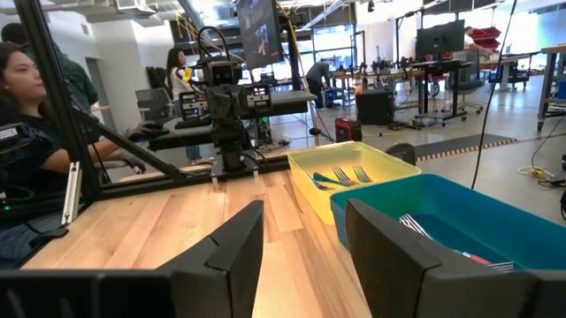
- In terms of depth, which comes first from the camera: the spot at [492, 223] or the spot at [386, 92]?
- The spot at [492, 223].
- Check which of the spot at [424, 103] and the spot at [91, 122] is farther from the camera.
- The spot at [424, 103].
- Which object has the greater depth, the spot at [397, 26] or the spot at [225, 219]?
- The spot at [397, 26].
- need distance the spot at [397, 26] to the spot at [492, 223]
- Approximately 5.29 meters.
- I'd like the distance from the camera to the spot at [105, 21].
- Approximately 4.89 meters.
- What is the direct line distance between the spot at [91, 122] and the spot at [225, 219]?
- Approximately 0.41 meters.
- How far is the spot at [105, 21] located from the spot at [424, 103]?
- Approximately 5.51 meters.
